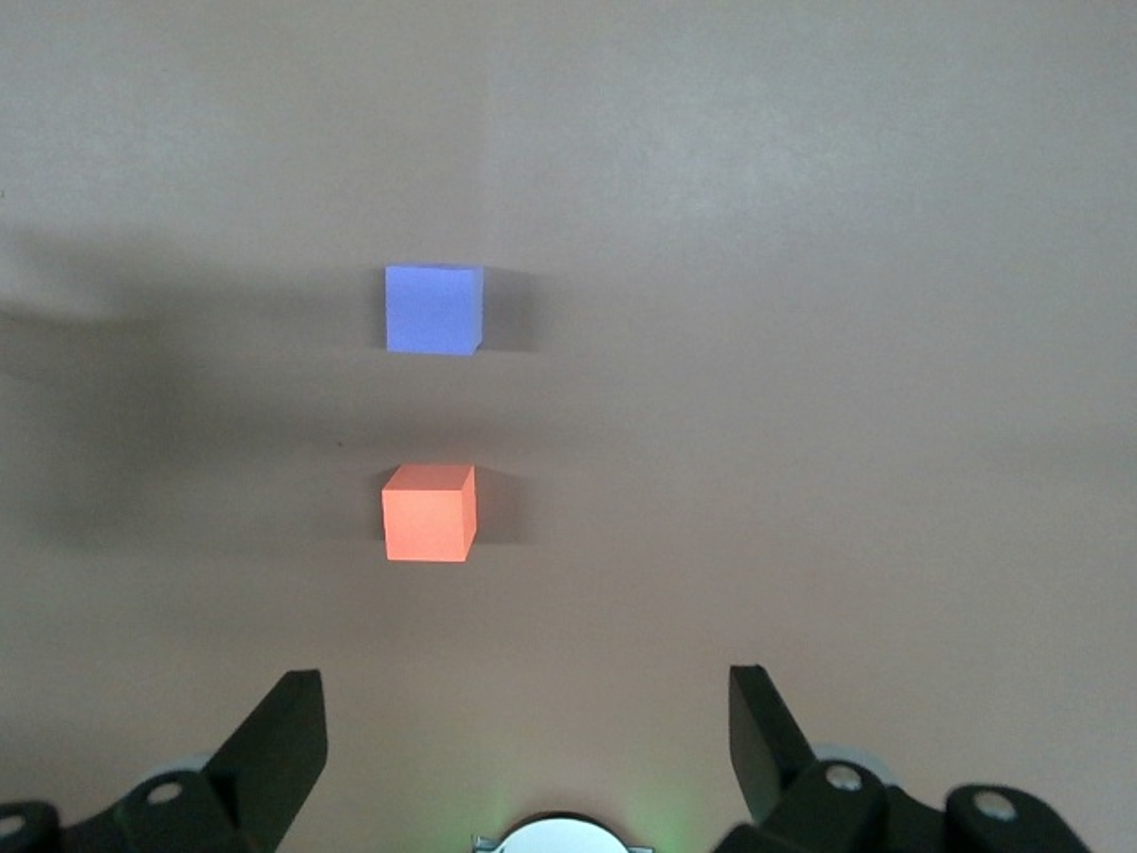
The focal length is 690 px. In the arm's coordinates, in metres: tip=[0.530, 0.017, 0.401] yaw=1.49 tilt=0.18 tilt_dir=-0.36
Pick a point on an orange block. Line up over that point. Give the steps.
Orange block: at (427, 514)
Spot straight below the gripper: (578, 362)
Error right in the picture ≈ -0.116 m
Error up in the picture ≈ -0.108 m
Picture right, in the arm's axes = (cos(yaw), sin(yaw)) = (cos(1.49), sin(1.49)) = (0.081, 0.997)
Picture up, in the arm's axes = (-sin(yaw), cos(yaw)) = (-0.997, 0.081)
Move = error right × picture right + error up × picture up = -0.116 × (0.081, 0.997) + (-0.108) × (-0.997, 0.081) = (0.098, -0.124) m
New position = tip + move = (0.530, 0.017) + (0.098, -0.124) = (0.628, -0.107) m
Length of the move = √(0.098² + (-0.124)²) = 0.158 m
Lined up before the move (within 0.02 m)? 0.158 ≥ 0.02, so no
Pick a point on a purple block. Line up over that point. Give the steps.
Purple block: at (434, 310)
Spot straight below the gripper: (578, 362)
Error right in the picture ≈ -0.098 m
Error up in the picture ≈ 0.049 m
Picture right, in the arm's axes = (cos(yaw), sin(yaw)) = (cos(1.49), sin(1.49)) = (0.081, 0.997)
Picture up, in the arm's axes = (-sin(yaw), cos(yaw)) = (-0.997, 0.081)
Move = error right × picture right + error up × picture up = -0.098 × (0.081, 0.997) + 0.049 × (-0.997, 0.081) = (-0.057, -0.094) m
New position = tip + move = (0.530, 0.017) + (-0.057, -0.094) = (0.473, -0.077) m
Length of the move = √((-0.057)² + (-0.094)²) = 0.110 m
Lined up before the move (within 0.02 m)? 0.110 ≥ 0.02, so no
